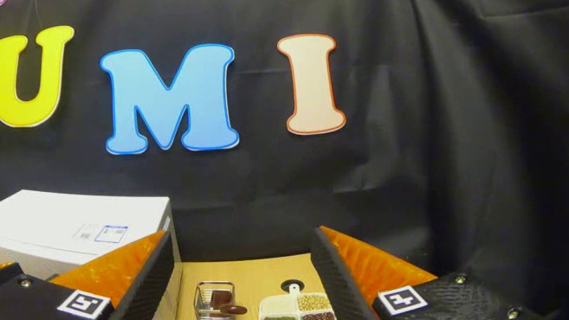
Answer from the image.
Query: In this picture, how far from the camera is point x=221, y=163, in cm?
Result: 70.2 cm.
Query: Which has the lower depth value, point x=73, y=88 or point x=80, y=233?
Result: Point x=80, y=233.
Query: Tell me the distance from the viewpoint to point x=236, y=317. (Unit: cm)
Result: 48.5 cm.
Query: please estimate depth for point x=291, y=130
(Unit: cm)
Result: 73.9 cm.
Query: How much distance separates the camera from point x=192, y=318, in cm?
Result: 46.6 cm.
